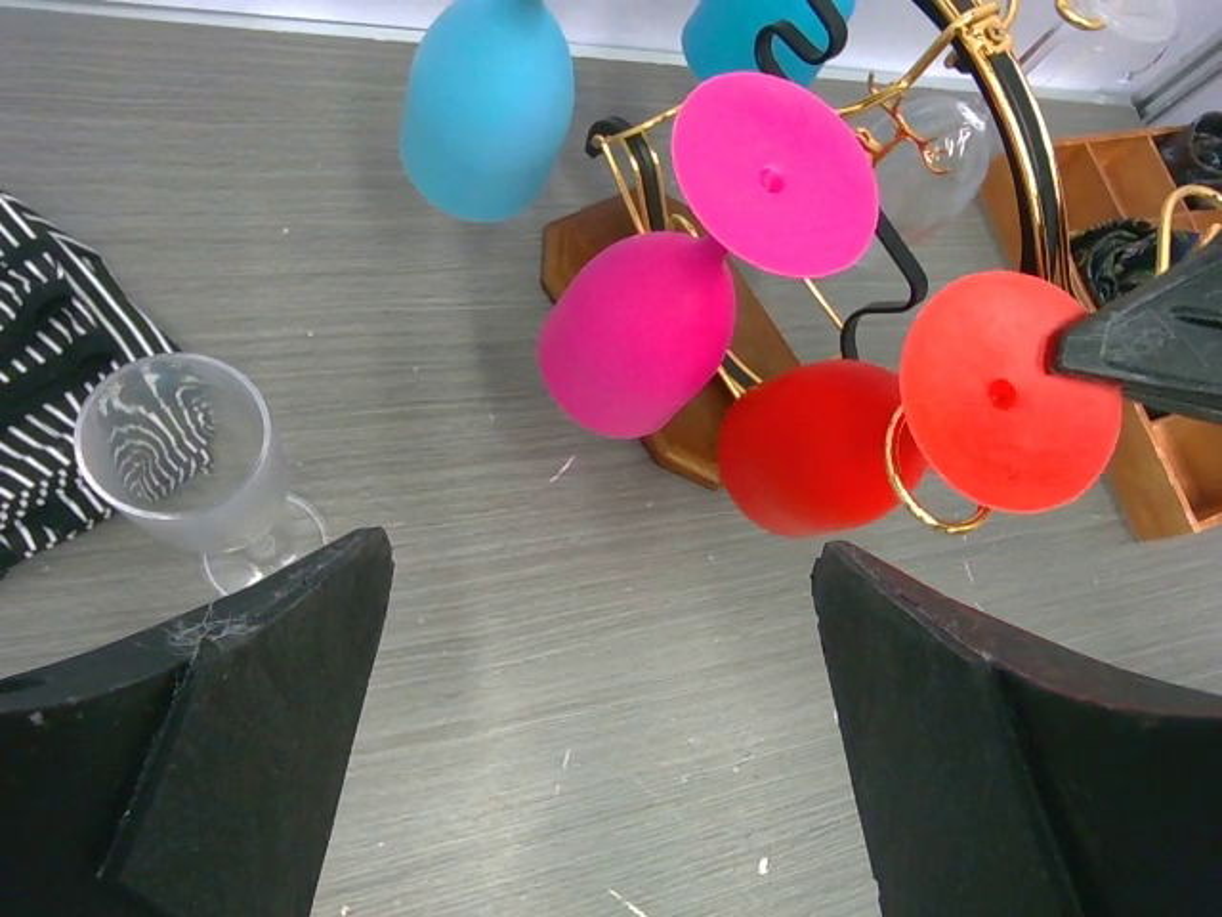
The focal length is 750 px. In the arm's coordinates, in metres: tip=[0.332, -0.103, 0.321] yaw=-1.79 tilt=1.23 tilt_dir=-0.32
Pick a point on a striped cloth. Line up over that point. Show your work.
Striped cloth: at (69, 325)
Spot straight below the gripper: (457, 656)
Error right in the image ≈ -0.223 m
Error up in the image ≈ 0.163 m
Image right, in the arm's axes = (cos(yaw), sin(yaw)) = (cos(-1.79), sin(-1.79)) = (-0.217, -0.976)
Image up, in the arm's axes = (-sin(yaw), cos(yaw)) = (0.976, -0.217)
Move = error right · image right + error up · image up = -0.223 · (-0.217, -0.976) + 0.163 · (0.976, -0.217) = (0.207, 0.182) m
Target = tip + move = (0.332, -0.103) + (0.207, 0.182) = (0.539, 0.079) m
Length of the move = √(0.207² + 0.182²) = 0.276 m
Already lined up (within 0.02 m)? 0.276 ≥ 0.02, so no
